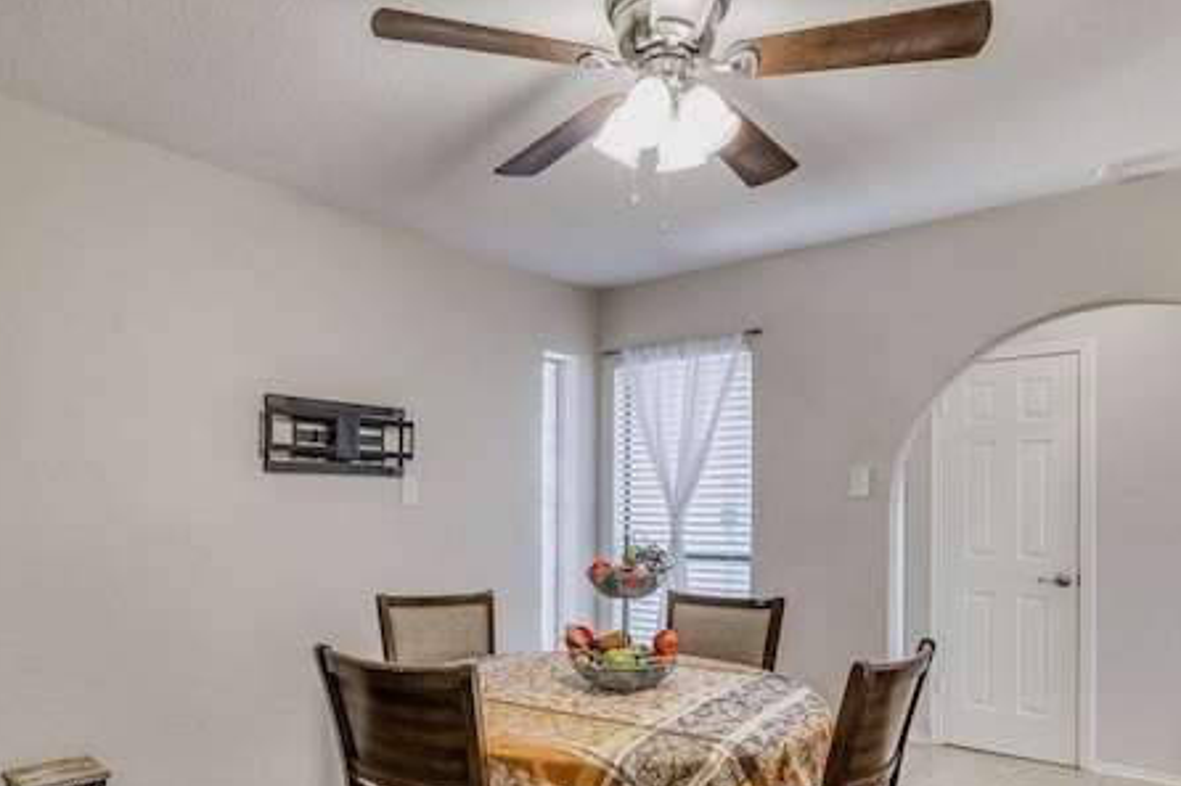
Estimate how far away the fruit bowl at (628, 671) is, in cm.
216.8
